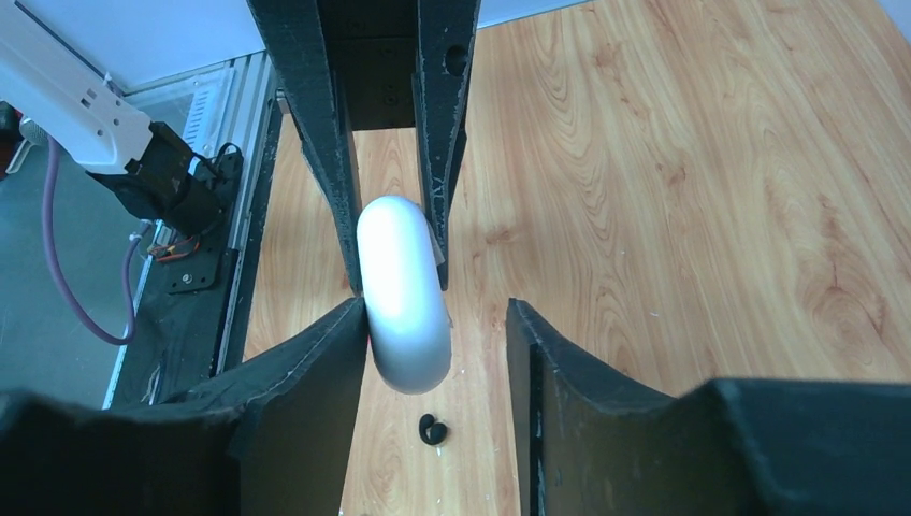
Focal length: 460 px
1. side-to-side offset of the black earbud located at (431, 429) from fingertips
left by 0.011 metres
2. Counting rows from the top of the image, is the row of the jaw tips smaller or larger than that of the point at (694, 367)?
smaller
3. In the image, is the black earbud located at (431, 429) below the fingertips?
yes
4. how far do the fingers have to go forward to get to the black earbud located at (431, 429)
0.056 metres
